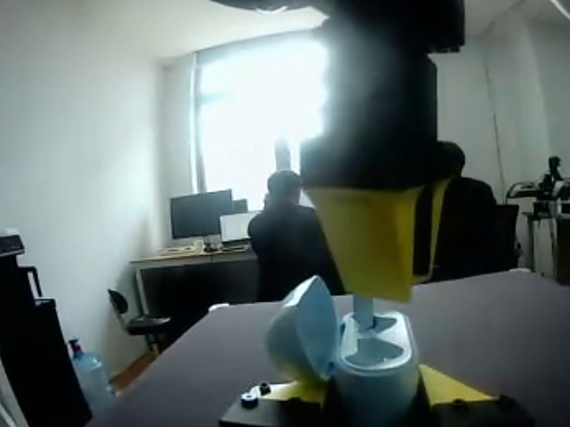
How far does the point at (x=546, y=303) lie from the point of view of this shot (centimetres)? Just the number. 40
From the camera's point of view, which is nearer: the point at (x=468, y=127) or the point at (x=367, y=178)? point at (x=367, y=178)
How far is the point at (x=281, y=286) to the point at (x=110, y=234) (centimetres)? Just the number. 137
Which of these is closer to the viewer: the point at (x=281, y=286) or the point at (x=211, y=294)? point at (x=281, y=286)
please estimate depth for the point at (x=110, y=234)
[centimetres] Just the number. 221
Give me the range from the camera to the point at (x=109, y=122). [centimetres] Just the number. 225
